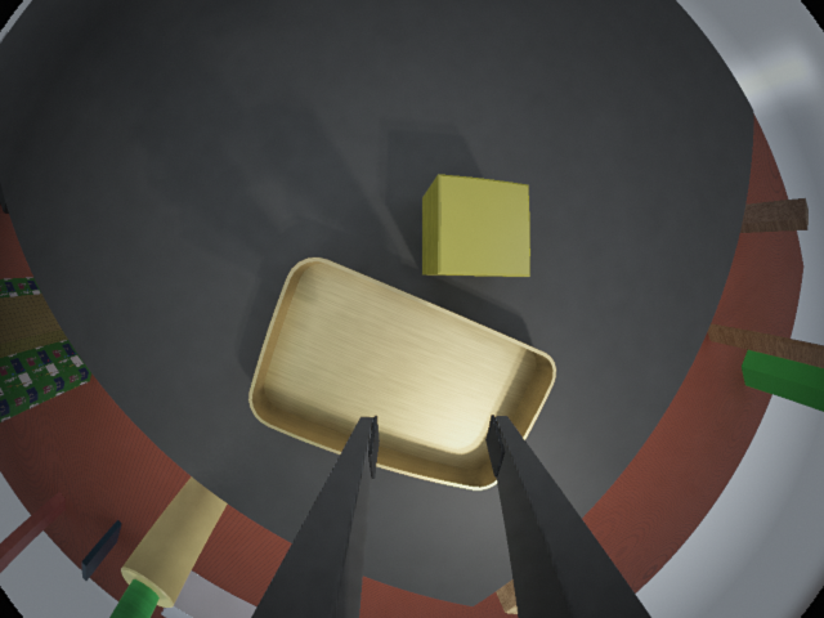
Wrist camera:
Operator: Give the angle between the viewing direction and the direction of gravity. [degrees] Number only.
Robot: 9
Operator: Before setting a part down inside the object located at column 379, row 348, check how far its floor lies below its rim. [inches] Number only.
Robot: 1.0
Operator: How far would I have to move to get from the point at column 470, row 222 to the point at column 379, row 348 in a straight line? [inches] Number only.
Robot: 4.0
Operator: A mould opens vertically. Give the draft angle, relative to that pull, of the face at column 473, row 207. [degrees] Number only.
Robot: 90
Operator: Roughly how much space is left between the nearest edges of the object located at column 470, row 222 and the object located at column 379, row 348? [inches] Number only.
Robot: 0.6
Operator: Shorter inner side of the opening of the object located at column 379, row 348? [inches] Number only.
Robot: 4.2
